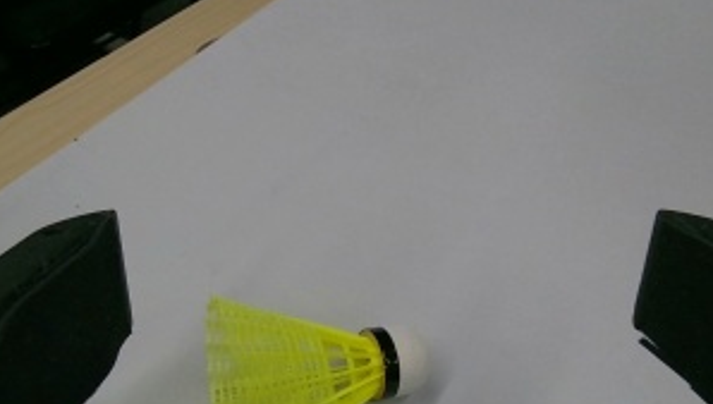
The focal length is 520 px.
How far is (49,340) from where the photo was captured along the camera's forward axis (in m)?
0.07

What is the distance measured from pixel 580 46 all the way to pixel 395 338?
277 millimetres

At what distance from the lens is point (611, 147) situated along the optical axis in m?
0.30

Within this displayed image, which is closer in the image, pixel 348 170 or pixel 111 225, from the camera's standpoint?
pixel 111 225

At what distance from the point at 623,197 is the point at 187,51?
336 mm

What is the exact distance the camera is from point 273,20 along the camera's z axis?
1.327 feet

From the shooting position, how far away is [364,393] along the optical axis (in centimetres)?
17.9

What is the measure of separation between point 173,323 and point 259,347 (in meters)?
0.08

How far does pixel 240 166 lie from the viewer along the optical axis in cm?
29.3

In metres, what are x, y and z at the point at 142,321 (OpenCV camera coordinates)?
(-0.095, 0.053, 0.225)

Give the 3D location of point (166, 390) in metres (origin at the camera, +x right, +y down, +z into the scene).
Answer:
(-0.076, 0.076, 0.202)

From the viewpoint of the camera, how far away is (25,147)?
34.4cm

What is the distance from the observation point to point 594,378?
0.20 m

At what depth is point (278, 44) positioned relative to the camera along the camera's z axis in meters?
0.38

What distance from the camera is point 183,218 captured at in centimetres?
26.6

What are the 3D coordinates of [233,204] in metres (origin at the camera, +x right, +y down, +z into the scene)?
(-0.065, 0.001, 0.272)

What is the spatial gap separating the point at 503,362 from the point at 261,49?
27.5 cm

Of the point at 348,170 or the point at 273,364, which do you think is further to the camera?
the point at 348,170

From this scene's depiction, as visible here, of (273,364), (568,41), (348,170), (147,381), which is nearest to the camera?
(273,364)

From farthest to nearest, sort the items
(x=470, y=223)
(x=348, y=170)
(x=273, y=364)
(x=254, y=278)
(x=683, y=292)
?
1. (x=348, y=170)
2. (x=470, y=223)
3. (x=254, y=278)
4. (x=273, y=364)
5. (x=683, y=292)

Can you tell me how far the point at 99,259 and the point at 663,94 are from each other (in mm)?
347

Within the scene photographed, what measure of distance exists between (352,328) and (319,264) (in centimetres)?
3.8

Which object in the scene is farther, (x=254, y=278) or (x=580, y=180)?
(x=580, y=180)
